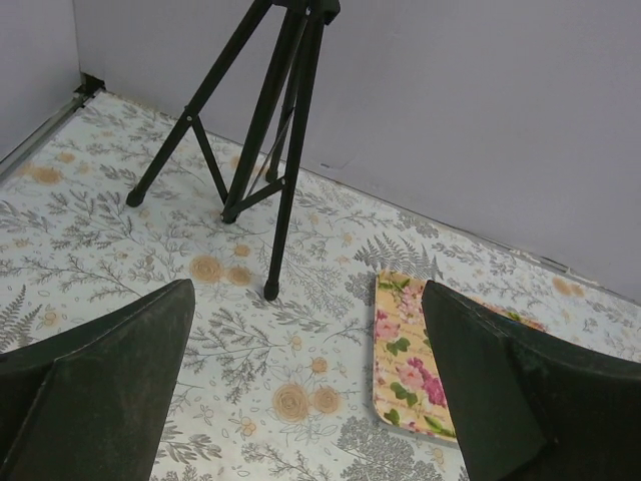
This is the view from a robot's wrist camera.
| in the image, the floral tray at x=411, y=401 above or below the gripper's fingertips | below |
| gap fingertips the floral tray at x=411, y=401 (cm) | 37.2 |
